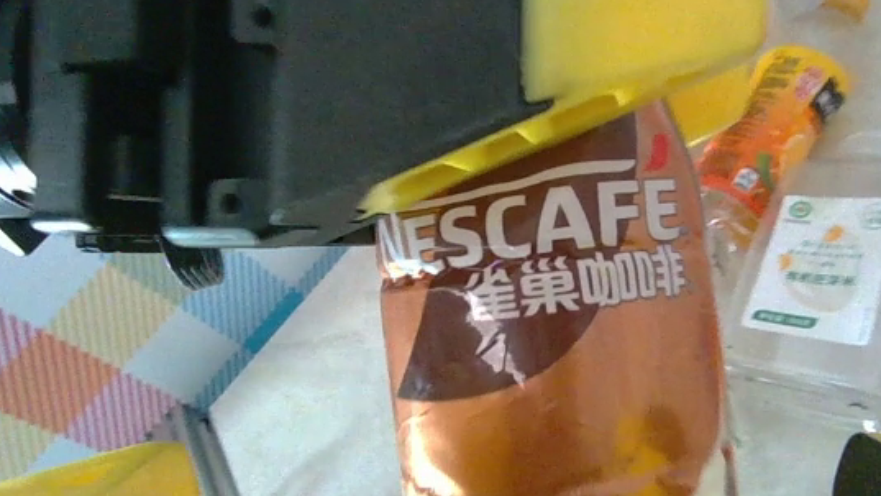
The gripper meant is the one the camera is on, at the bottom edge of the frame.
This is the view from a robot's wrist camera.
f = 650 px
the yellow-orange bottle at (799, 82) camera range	40.8 cm
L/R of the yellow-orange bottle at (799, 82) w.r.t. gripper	Right
